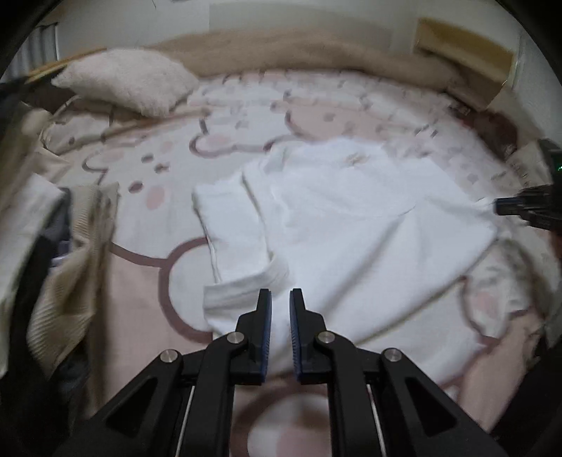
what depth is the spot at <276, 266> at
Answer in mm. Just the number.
163

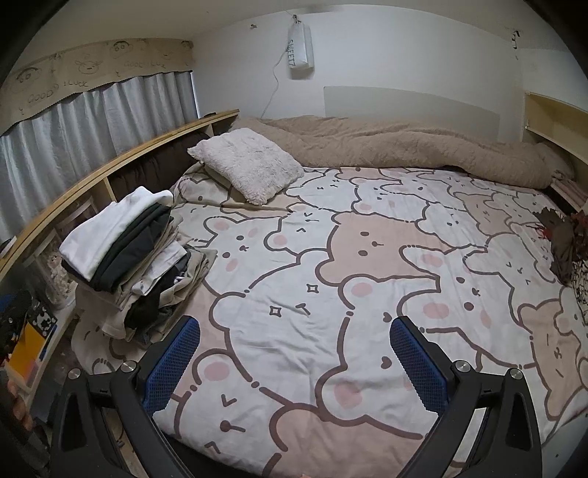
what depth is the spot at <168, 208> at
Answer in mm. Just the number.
415

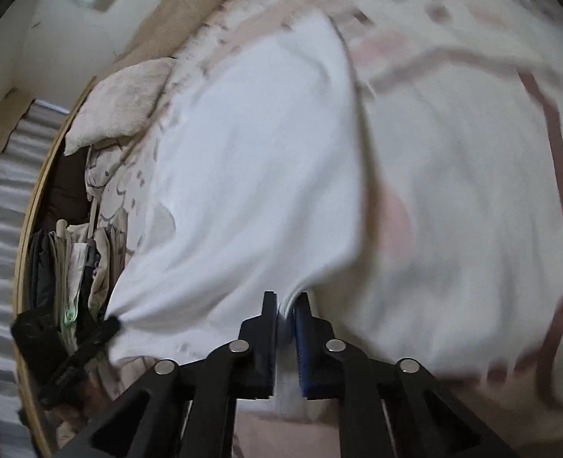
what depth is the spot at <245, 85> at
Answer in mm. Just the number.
256

